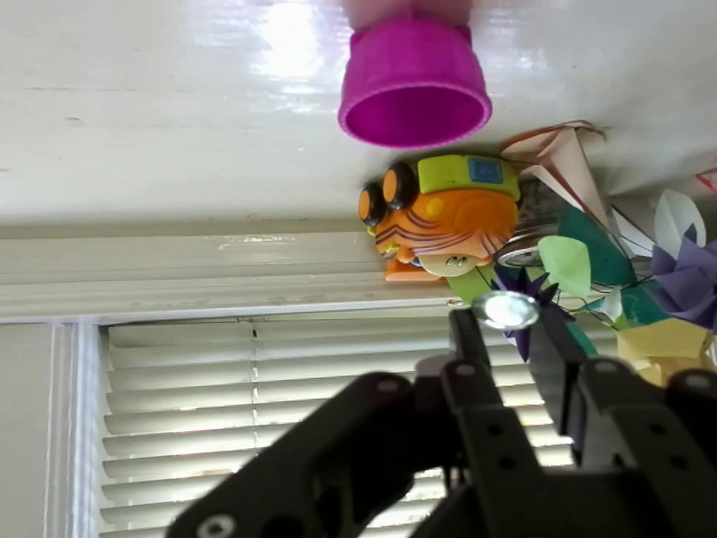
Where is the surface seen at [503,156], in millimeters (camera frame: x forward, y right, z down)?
(336, 91, -70)

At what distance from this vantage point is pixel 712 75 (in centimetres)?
24.7

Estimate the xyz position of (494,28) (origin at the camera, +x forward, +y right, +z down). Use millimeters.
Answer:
(210, 53, -94)

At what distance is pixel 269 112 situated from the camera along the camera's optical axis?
277mm

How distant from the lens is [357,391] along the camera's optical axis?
11.8cm

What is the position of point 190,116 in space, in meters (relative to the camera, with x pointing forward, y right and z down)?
(0.279, -0.082, -0.075)

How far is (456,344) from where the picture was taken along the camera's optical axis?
145mm

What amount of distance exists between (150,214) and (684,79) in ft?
1.229

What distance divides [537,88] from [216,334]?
1.217 ft

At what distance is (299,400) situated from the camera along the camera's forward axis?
51.3 cm

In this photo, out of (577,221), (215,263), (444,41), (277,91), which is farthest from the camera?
(215,263)

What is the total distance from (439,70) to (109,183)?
26.3cm

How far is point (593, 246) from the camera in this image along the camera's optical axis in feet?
1.033

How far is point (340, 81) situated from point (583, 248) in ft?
0.487

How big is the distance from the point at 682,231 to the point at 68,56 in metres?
0.367

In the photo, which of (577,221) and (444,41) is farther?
(577,221)

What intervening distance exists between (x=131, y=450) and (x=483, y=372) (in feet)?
1.504

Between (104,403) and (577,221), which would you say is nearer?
(577,221)

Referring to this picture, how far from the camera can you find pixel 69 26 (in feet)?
0.681

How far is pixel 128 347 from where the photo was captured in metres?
0.520

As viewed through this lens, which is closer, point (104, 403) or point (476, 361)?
point (476, 361)

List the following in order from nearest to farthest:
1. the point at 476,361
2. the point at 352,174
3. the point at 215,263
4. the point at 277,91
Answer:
the point at 476,361
the point at 277,91
the point at 352,174
the point at 215,263

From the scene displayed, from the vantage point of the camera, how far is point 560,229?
0.303 metres
